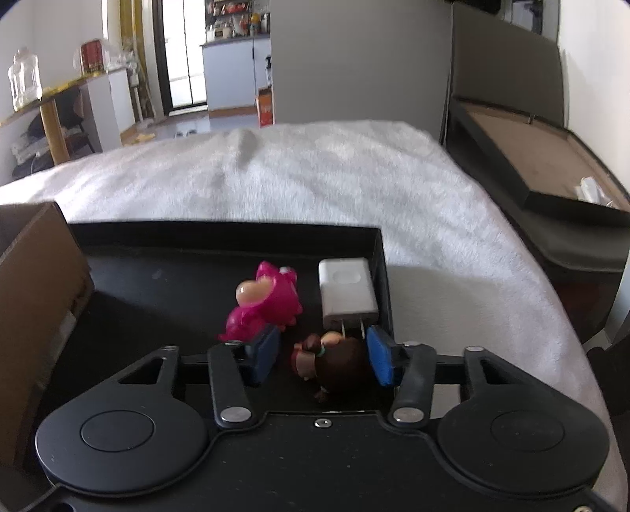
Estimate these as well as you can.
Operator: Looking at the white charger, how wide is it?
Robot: 1.3 in
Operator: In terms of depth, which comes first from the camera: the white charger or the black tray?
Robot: The white charger
